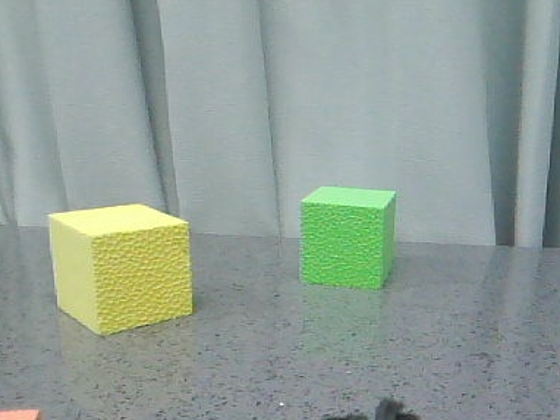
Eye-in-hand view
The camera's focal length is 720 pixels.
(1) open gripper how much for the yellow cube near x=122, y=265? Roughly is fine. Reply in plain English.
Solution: I'd say 8cm.
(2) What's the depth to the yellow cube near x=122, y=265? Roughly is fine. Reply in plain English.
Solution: 41cm.
